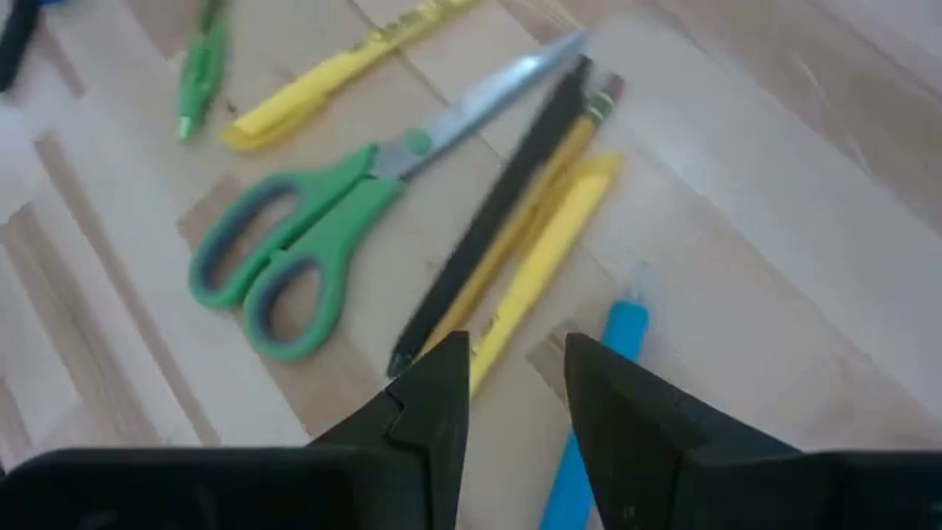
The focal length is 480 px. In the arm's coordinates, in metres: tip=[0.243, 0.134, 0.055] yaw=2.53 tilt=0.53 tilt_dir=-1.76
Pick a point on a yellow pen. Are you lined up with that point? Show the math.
Yellow pen: at (537, 265)
Where the gripper would land: (546, 340)
Error right in the picture ≈ -0.002 m
Error up in the picture ≈ 0.027 m
Picture right, in the arm's axes = (cos(yaw), sin(yaw)) = (cos(2.53), sin(2.53)) = (-0.819, 0.574)
Picture up, in the arm's axes = (-sin(yaw), cos(yaw)) = (-0.574, -0.819)
Move = error right × picture right + error up × picture up = -0.002 × (-0.819, 0.574) + 0.027 × (-0.574, -0.819) = (-0.014, -0.023) m
Target = tip + move = (0.243, 0.134) + (-0.014, -0.023) = (0.229, 0.111) m
Length of the move = √((-0.014)² + (-0.023)²) = 0.027 m
Lined up (within 0.02 m)? 0.027 ≥ 0.02, so no
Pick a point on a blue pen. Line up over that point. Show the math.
Blue pen: at (570, 492)
Where the gripper would land: (546, 340)
Error right in the picture ≈ 0.008 m
Error up in the picture ≈ -0.052 m
Picture right, in the arm's axes = (cos(yaw), sin(yaw)) = (cos(2.53), sin(2.53)) = (-0.819, 0.574)
Picture up, in the arm's axes = (-sin(yaw), cos(yaw)) = (-0.574, -0.819)
Move = error right × picture right + error up × picture up = 0.008 × (-0.819, 0.574) + (-0.052) × (-0.574, -0.819) = (0.023, 0.047) m
Target = tip + move = (0.243, 0.134) + (0.023, 0.047) = (0.266, 0.181) m
Length of the move = √(0.023² + 0.047²) = 0.052 m
Lined up before moving (within 0.02 m)? 0.052 ≥ 0.02, so no
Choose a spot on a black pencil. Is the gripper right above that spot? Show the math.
Black pencil: at (493, 206)
Where the gripper would land: (546, 340)
Error right in the picture ≈ -0.019 m
Error up in the picture ≈ 0.051 m
Picture right, in the arm's axes = (cos(yaw), sin(yaw)) = (cos(2.53), sin(2.53)) = (-0.819, 0.574)
Picture up, in the arm's axes = (-sin(yaw), cos(yaw)) = (-0.574, -0.819)
Move = error right × picture right + error up × picture up = -0.019 × (-0.819, 0.574) + 0.051 × (-0.574, -0.819) = (-0.014, -0.053) m
Target = tip + move = (0.243, 0.134) + (-0.014, -0.053) = (0.229, 0.081) m
Length of the move = √((-0.014)² + (-0.053)²) = 0.055 m
Lined up (within 0.02 m)? 0.055 ≥ 0.02, so no
